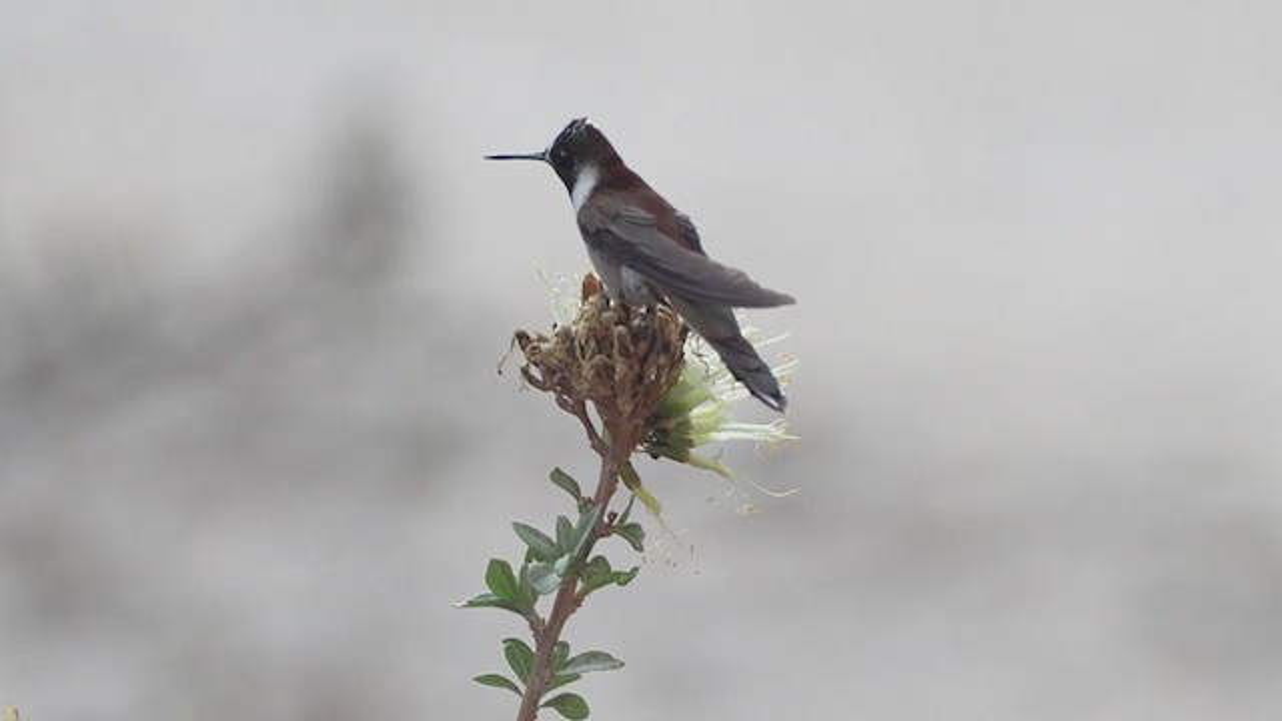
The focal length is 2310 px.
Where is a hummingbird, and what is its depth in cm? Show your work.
Pixel: (658, 251)
Endpoints: (553, 143), (786, 403)
Apparent size = √((786 - 553)² + (403 - 143)²) = 349 px
True size ≈ 10.5 cm
Distance = focal length · true size / apparent size = 2310 · 10.5 / 349 = 69.5 cm
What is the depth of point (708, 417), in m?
0.719
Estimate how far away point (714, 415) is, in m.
0.720
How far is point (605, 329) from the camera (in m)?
0.689
